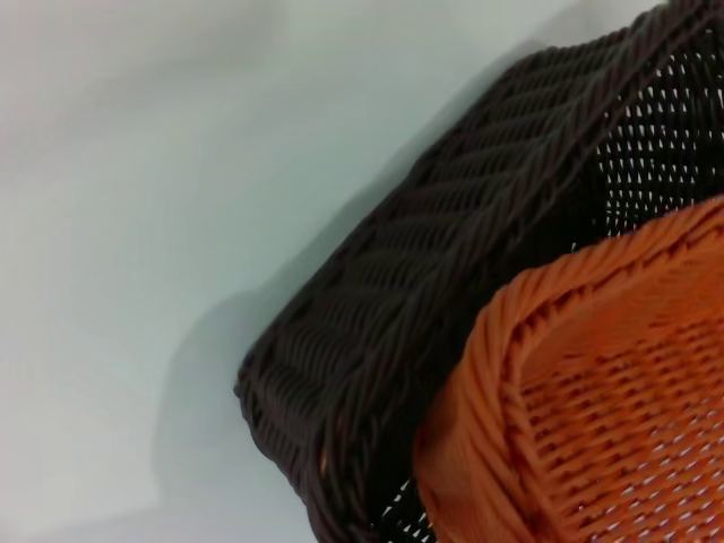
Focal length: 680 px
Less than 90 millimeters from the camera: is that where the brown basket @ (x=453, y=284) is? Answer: No
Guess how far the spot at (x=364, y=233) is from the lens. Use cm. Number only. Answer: 28.8
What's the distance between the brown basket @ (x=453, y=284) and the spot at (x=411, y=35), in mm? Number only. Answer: 140
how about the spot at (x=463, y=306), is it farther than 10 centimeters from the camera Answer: Yes
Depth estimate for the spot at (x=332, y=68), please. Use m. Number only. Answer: 0.272
